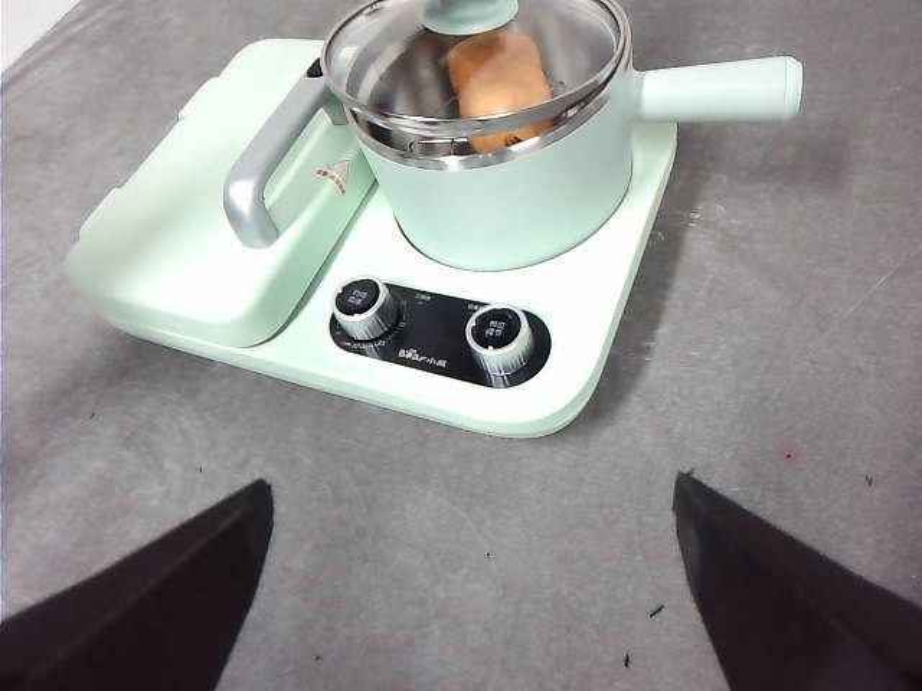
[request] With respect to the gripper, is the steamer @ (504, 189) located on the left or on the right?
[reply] Right.
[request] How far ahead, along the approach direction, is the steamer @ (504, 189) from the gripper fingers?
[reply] About 8.9 in.
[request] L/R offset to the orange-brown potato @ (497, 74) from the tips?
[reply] Right by 0.5 in.
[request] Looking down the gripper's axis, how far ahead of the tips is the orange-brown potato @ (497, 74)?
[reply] About 10.4 in.
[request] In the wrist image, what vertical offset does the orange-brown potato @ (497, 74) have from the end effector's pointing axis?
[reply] Up by 3.2 in.
